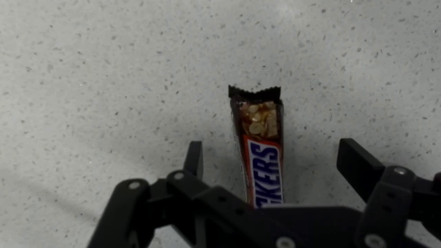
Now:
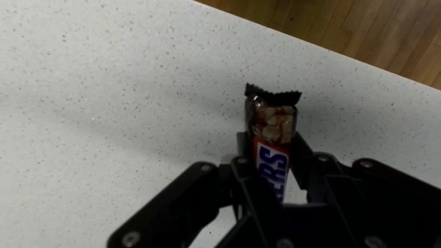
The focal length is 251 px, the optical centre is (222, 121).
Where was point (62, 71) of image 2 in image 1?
out of view
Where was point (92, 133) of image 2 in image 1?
[57, 20]
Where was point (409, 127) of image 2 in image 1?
out of view
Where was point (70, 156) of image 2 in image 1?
[4, 58]
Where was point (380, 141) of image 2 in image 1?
out of view
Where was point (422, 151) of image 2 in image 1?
out of view
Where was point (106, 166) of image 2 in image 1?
[65, 92]
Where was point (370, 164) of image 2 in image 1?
on the gripper
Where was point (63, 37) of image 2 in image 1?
out of view
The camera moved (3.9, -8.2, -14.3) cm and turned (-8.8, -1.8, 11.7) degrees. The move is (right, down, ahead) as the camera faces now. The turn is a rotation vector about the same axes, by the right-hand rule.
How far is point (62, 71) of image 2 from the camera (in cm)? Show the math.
Match in image 1: out of view, so can't triangulate
Depth ≈ 27.1 cm
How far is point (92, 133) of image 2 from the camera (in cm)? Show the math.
Match in image 1: (57, 20)
Lens distortion: small
Without the rotation = (57, 20) rotated by (8.8, 1.8, -11.7) degrees = (36, 13)
Disparity in y = 13 - 133 = -120 px
Pixels from centre = 13 - 121 = -108 px
Depth = (focal length * move down - pixels from centre * move ahead) / disparity = (251 * (-8.2) - (-108) * (-14.3)) / (-120) = (-2058.2 - 1544.4) / (-120) = -3602.6 / (-120) = 30.0 cm
